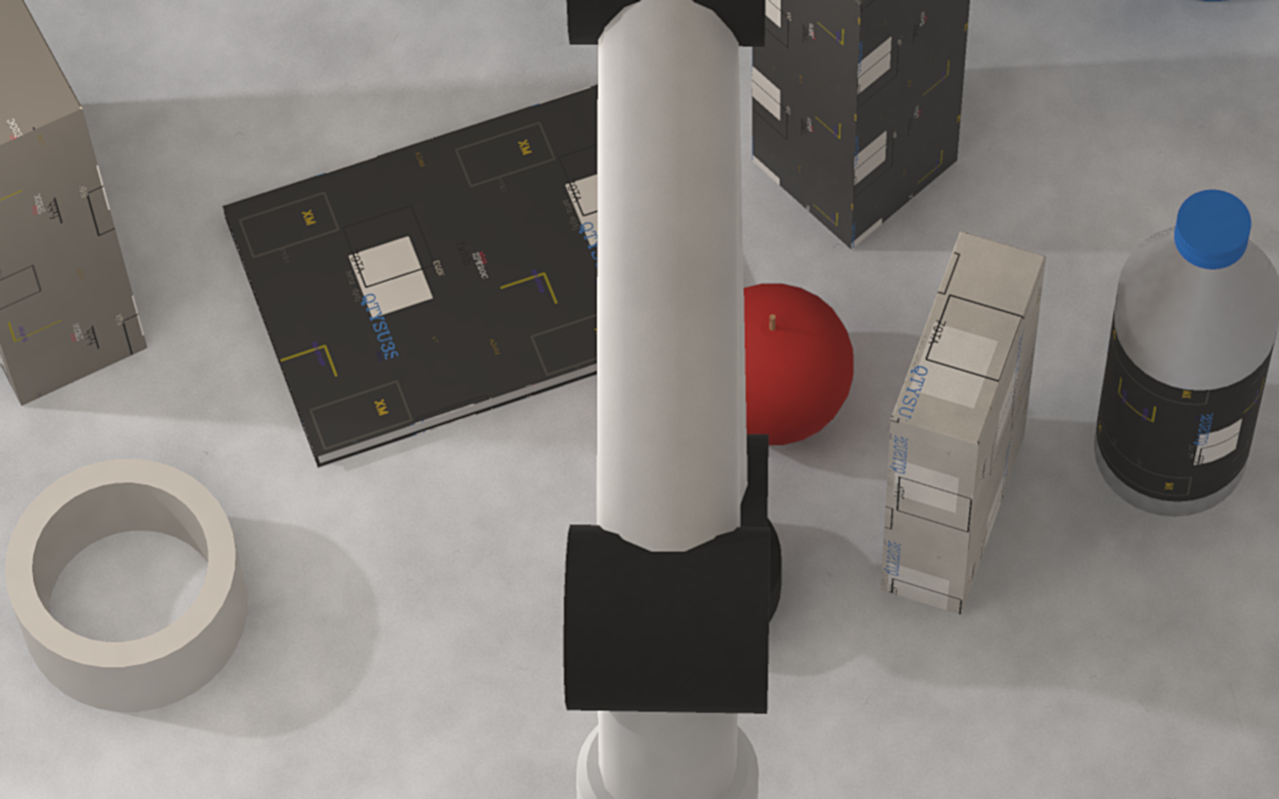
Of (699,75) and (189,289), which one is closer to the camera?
(699,75)

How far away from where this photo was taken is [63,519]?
1839 mm

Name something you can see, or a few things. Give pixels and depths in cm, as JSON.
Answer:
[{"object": "box", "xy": [960, 421], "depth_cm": 170.5}]

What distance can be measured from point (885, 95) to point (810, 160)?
2.93 inches

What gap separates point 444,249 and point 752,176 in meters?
0.148

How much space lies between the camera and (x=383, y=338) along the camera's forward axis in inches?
75.01

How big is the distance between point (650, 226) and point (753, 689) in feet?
0.450

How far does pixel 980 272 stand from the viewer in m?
1.737

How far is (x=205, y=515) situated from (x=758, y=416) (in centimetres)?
24.4

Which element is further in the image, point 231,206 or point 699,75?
point 231,206

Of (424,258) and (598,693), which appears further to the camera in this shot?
(424,258)

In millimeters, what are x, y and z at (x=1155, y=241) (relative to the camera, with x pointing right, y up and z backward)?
(213, 65, -1750)

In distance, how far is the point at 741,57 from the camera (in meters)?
1.982

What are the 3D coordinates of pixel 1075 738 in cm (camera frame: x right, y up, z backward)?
(18.7, -14.6, -181.9)

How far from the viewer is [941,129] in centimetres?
191.2

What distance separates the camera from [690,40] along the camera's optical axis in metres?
1.233

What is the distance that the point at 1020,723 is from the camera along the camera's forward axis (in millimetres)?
1823

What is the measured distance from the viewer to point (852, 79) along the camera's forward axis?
5.924ft
